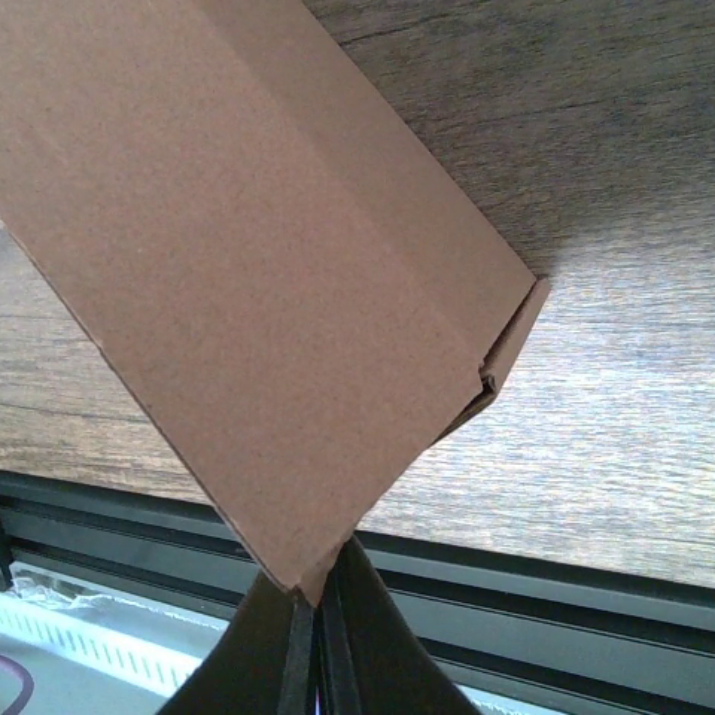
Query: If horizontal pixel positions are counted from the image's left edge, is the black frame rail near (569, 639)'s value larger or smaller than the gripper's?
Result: larger
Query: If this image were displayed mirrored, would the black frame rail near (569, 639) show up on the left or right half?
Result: left
